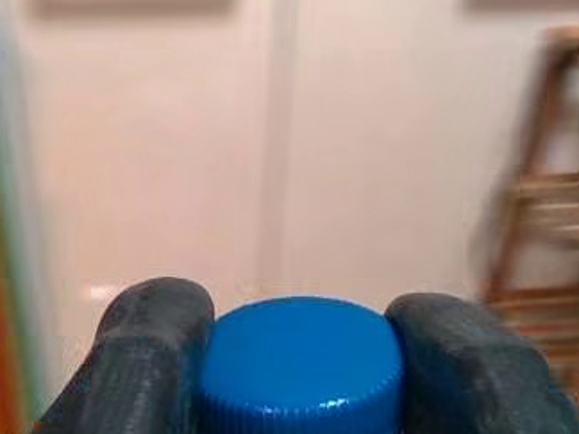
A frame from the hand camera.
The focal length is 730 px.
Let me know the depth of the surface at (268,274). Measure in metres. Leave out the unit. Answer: 0.899
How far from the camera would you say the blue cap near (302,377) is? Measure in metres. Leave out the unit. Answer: 0.086
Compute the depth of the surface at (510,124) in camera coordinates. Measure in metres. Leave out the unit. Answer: 0.844
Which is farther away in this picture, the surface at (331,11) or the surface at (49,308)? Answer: surface at (49,308)
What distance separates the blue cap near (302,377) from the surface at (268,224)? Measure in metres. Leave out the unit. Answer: 0.772
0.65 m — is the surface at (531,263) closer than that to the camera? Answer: nope
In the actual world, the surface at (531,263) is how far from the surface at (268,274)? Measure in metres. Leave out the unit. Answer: 0.320
